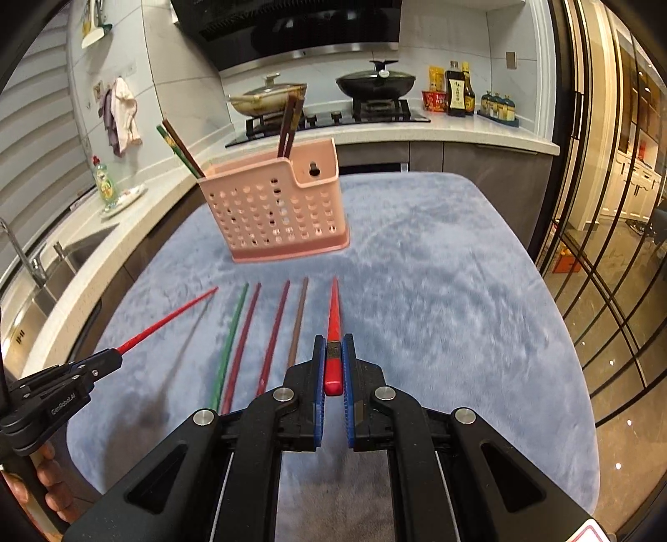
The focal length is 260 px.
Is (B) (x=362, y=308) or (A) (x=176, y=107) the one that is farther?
(A) (x=176, y=107)

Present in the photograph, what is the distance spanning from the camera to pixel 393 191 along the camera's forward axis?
18.82 inches

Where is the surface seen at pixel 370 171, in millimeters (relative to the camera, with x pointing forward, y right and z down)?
(808, 117, -363)

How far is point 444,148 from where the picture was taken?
0.72 m

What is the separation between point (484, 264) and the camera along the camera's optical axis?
0.994ft

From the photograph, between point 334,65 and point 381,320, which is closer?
point 381,320

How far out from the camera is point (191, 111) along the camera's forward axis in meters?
0.79

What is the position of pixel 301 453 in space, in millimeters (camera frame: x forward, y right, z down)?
(181, -29, 146)

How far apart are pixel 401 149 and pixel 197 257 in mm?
682

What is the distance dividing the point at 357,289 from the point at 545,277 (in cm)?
120.8

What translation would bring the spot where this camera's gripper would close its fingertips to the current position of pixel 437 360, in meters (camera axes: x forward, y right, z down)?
(0.094, 0.095, 0.039)

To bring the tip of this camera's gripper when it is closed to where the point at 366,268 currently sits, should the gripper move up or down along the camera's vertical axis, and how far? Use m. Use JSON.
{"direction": "up", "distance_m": 0.051}

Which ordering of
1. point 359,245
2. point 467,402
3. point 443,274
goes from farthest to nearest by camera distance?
point 359,245 > point 443,274 > point 467,402

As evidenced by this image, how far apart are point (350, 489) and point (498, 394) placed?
15.2cm

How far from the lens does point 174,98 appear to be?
65.4cm

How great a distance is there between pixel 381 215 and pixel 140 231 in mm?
528

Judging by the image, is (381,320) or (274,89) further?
(274,89)

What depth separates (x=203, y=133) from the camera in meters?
0.90

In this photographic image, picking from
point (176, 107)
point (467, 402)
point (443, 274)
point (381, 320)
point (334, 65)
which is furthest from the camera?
point (334, 65)

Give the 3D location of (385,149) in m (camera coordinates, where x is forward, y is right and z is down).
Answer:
(0.747, 0.162, -0.420)

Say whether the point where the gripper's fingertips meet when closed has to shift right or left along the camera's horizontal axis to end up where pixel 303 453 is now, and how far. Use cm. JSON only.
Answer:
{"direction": "left", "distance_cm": 2.8}

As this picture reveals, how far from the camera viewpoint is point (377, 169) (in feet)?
2.63

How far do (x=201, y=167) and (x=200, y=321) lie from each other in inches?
25.33

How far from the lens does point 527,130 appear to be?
75.4 centimetres

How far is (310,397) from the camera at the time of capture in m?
0.08

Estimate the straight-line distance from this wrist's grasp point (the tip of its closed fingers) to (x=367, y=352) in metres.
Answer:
0.12

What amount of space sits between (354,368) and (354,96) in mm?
1067
